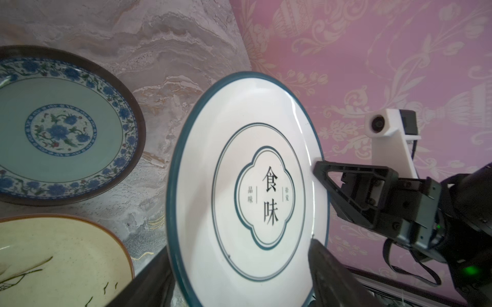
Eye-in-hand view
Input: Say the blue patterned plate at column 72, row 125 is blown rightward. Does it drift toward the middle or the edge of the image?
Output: the middle
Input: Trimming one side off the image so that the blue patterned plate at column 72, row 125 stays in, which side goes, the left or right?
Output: right
